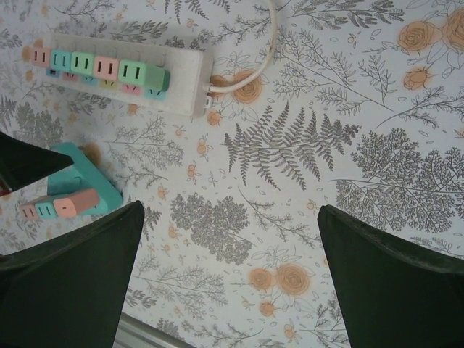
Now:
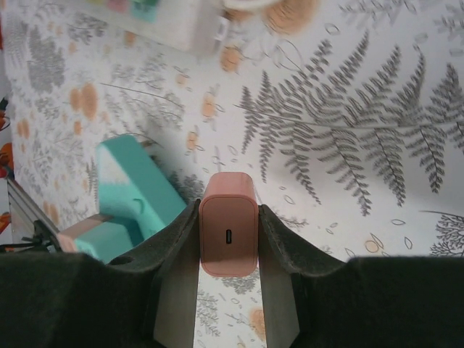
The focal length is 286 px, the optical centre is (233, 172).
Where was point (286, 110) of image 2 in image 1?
[253, 143]
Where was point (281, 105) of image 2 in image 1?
[249, 140]
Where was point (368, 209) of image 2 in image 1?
[305, 186]
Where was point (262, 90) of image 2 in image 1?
[237, 133]
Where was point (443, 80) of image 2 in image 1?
[323, 120]
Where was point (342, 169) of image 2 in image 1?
[288, 169]
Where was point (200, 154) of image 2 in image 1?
[198, 178]
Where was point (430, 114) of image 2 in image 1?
[322, 136]
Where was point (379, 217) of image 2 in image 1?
[311, 189]
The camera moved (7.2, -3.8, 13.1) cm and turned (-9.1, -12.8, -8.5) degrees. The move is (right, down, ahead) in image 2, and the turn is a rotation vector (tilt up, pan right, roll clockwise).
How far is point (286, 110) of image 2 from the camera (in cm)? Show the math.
In image 1: (253, 143)
Lens distortion: small
With the camera's turn undone = (253, 143) rotated by (9.1, 12.8, 8.5) degrees = (329, 102)
Disparity in x = 329 - 286 = 43 px
Pixels from centre = 329 - 233 = 96 px
Depth = (focal length * move right - pixels from centre * move ahead) / disparity = (286 * 7.2 - 96 * 13.1) / 43 = (2059.2 - 1257.6) / 43 = 801.6 / 43 = 18.6 cm
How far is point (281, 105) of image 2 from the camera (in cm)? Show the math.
In image 1: (249, 140)
Lens distortion: small
With the camera's turn undone = (249, 140) rotated by (9.1, 12.8, 8.5) degrees = (325, 98)
Disparity in x = 325 - 281 = 44 px
Pixels from centre = 325 - 233 = 92 px
Depth = (focal length * move right - pixels from centre * move ahead) / disparity = (286 * 7.2 - 92 * 13.1) / 44 = (2059.2 - 1205.2) / 44 = 854 / 44 = 19.4 cm
